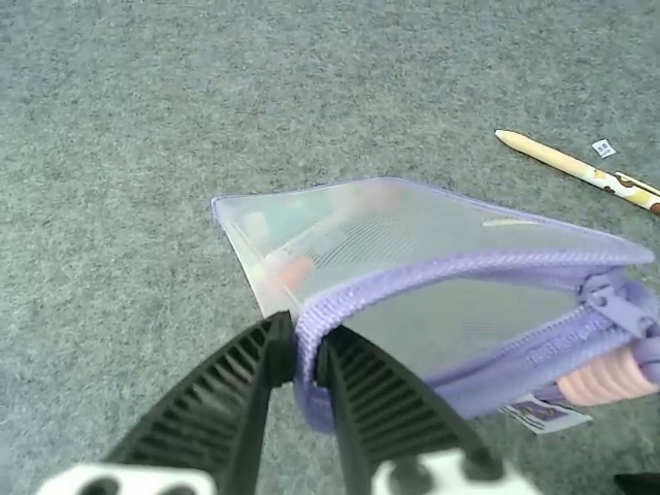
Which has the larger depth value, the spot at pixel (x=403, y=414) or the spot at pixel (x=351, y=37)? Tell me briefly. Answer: Probably the spot at pixel (x=351, y=37).
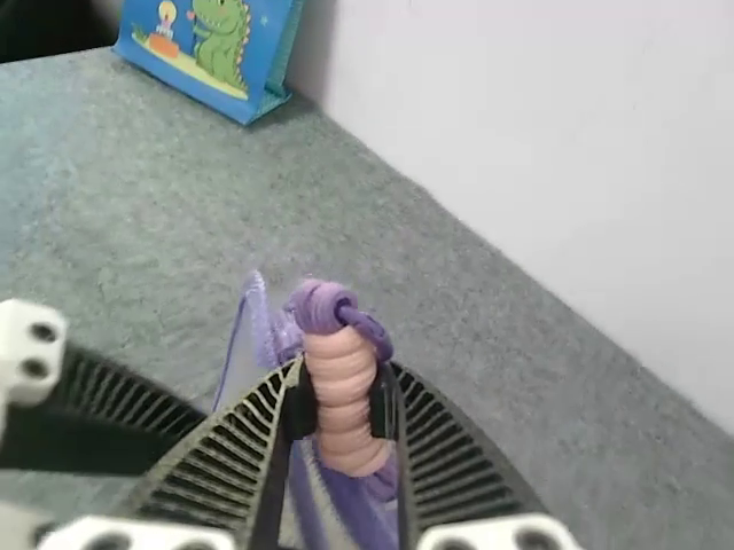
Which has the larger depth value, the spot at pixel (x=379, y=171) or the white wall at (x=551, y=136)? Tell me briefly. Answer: Probably the spot at pixel (x=379, y=171).
